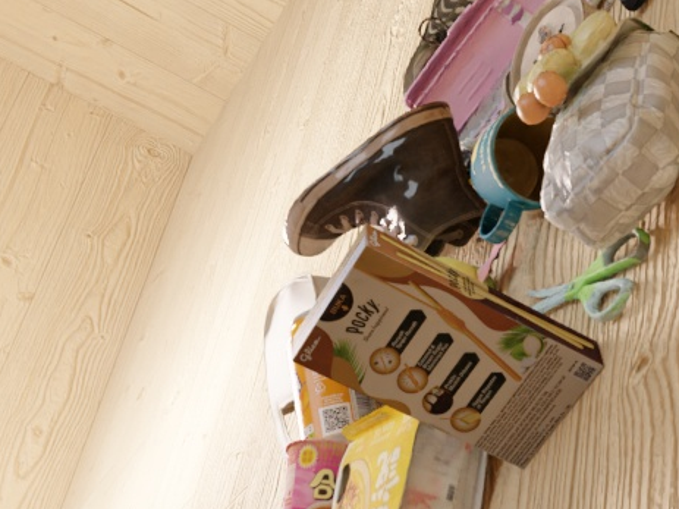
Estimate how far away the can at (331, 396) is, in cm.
125.8
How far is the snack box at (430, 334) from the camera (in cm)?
91.9
